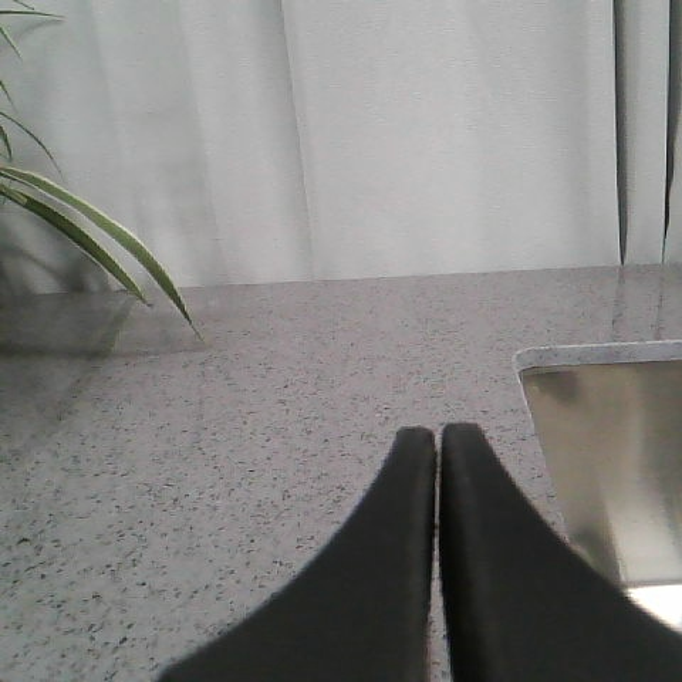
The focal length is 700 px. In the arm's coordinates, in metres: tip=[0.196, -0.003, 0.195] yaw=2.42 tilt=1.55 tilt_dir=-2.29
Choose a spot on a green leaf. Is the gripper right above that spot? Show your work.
Green leaf: at (124, 237)
Spot straight below the gripper: below the image
Offset right in the image ~ -0.183 m
Offset up in the image ~ 0.314 m
Image right, in the arm's axes = (cos(yaw), sin(yaw)) = (cos(2.42), sin(2.42)) = (-0.751, 0.661)
Image up, in the arm's axes = (-sin(yaw), cos(yaw)) = (-0.661, -0.751)
Move = offset right * image right + offset up * image up = -0.183 * (-0.751, 0.661) + 0.314 * (-0.661, -0.751) = (-0.070, -0.357) m
Goal = tip + move = (0.196, -0.003) + (-0.070, -0.357) = (0.126, -0.360) m
Distance to move = sqrt((-0.070)**2 + (-0.357)**2) = 0.364 m
Lined up (within 0.02 m)? 0.364 >= 0.02, so no
